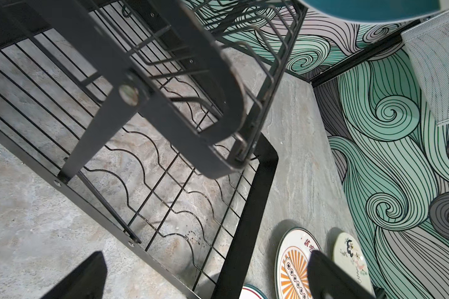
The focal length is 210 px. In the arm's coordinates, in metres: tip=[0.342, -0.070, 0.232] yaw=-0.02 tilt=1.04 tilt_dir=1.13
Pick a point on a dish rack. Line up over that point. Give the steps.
Dish rack: at (100, 48)
Spot straight below the gripper: (105, 246)
Error right in the picture ~ -0.061 m
Error up in the picture ~ 0.063 m
Picture right, in the arm's axes = (cos(yaw), sin(yaw)) = (cos(-0.02), sin(-0.02)) = (1.000, -0.020)
Picture up, in the arm's axes = (-sin(yaw), cos(yaw)) = (0.020, 1.000)
Move = error right * picture right + error up * picture up = -0.061 * (1.000, -0.020) + 0.063 * (0.020, 1.000) = (-0.060, 0.064) m
Goal = tip + move = (0.342, -0.070) + (-0.060, 0.064) = (0.282, -0.006) m
Length of the move = sqrt((-0.060)**2 + 0.064**2) = 0.088 m
Already lined up (within 0.02 m)? 0.088 >= 0.02, so no
